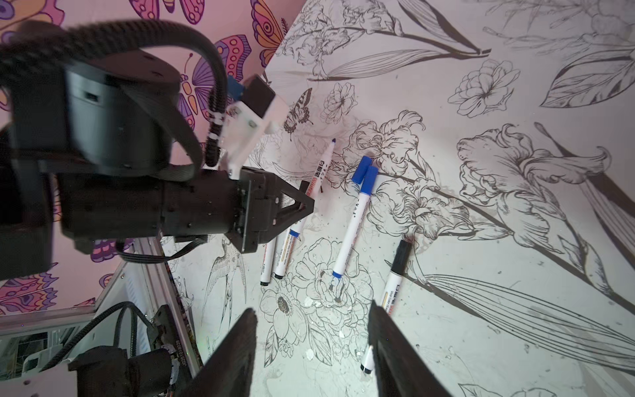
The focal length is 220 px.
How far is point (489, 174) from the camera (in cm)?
22.8
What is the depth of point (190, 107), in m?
0.47
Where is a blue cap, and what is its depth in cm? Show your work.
Position in the image: (358, 177)
Opposite edges: (355, 182), (368, 156)
Size in pixels = sqrt((368 - 355)**2 + (182 - 156)**2) = 29 px
Real size ~ 3.5 cm
Distance from the camera = focal length * real size / size in pixels = 220 * 3.5 / 29 = 26.6 cm
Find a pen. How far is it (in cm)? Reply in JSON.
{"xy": [398, 269], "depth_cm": 24.1}
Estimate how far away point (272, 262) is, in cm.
34.1
